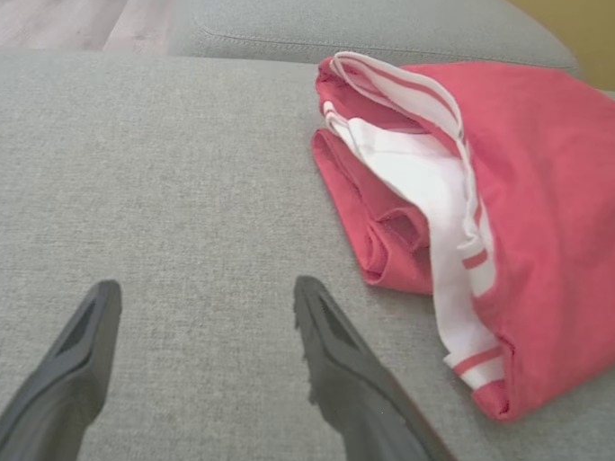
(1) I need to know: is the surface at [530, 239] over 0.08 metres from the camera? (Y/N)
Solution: Y.
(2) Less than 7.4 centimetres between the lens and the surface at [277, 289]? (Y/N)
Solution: N.
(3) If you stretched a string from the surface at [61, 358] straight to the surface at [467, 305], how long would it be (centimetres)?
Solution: 14.2 centimetres.
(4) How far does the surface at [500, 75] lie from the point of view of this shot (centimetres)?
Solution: 26.8 centimetres.
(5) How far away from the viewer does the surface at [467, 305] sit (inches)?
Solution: 6.8 inches.
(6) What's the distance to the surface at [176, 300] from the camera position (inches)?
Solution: 6.7 inches.
